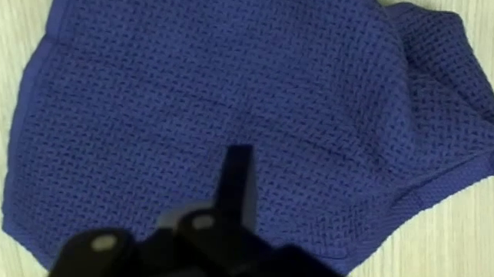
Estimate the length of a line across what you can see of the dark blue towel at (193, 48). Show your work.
Physical size ~ 21.7 cm
Opposite edges: (38, 45), (473, 55)
Size in pixels = sqrt((473 - 38)**2 + (55 - 45)**2) = 435 px
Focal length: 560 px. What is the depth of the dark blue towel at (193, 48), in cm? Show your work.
Depth = focal length * physical size / size in pixels = 560 * 21.7 / 435 = 27.9 cm
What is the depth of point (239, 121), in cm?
27.8
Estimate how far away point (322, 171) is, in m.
0.272
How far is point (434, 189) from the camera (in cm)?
31.2
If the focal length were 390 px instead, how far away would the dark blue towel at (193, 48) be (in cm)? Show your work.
Depth = focal length * physical size / size in pixels = 390 * 21.7 / 435 = 19.5 cm
